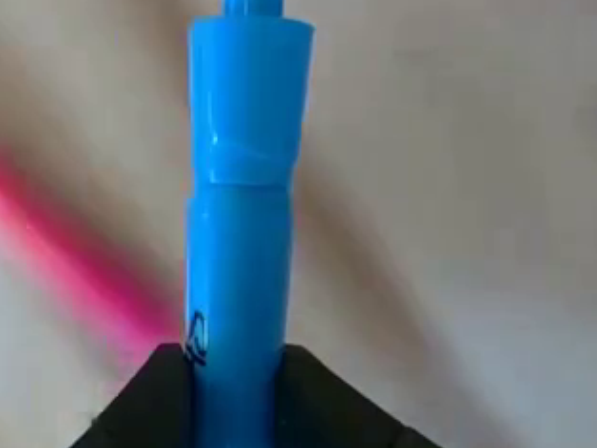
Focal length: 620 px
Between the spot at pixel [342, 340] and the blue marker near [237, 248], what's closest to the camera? the blue marker near [237, 248]
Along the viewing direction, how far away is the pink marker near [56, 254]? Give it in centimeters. approx. 15.7 cm
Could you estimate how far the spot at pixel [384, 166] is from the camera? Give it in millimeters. approx. 144 mm
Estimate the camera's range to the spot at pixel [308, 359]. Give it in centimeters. approx. 10.0 cm
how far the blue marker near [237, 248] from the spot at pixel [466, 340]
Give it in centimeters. approx. 7.6 cm
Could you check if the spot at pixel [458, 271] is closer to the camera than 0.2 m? yes
